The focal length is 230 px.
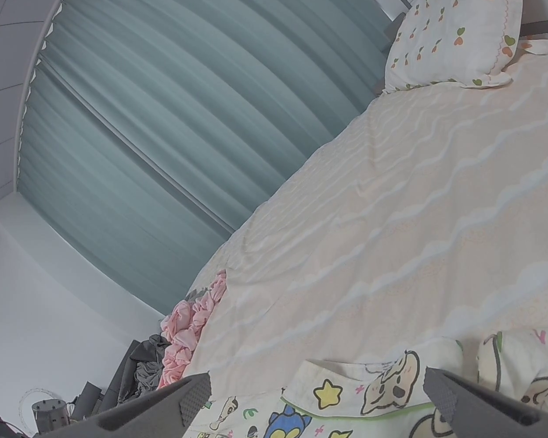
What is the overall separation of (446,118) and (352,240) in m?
0.27

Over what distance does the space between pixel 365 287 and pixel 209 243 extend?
172.7 cm

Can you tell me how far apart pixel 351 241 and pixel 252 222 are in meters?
0.89

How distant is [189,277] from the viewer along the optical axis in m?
2.03

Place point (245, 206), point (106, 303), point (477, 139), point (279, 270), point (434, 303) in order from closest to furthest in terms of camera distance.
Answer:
point (434, 303) → point (477, 139) → point (279, 270) → point (245, 206) → point (106, 303)

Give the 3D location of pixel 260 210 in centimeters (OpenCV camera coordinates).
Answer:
(-7.0, -4.7, 120.8)

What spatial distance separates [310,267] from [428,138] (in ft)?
0.92

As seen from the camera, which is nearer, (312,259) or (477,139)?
(477,139)

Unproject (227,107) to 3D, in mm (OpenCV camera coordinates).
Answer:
(-293, -679, 1354)

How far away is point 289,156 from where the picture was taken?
141.8 cm

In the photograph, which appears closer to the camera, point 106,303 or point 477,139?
point 477,139

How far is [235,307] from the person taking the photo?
47.1cm

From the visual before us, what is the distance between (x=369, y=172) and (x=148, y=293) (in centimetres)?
259.2

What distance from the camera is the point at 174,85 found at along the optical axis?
133.7 cm

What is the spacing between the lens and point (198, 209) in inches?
66.78

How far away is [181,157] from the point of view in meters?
1.55

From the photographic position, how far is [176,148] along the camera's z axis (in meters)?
1.52

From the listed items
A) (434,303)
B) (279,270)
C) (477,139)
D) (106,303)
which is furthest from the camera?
(106,303)

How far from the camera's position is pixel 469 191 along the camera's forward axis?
0.563 ft

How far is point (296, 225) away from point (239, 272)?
234 mm

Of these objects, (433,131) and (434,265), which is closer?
(434,265)

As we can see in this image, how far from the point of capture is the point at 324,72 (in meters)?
1.20

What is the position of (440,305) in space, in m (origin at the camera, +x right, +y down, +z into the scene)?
(0.118, 0.058, 0.126)
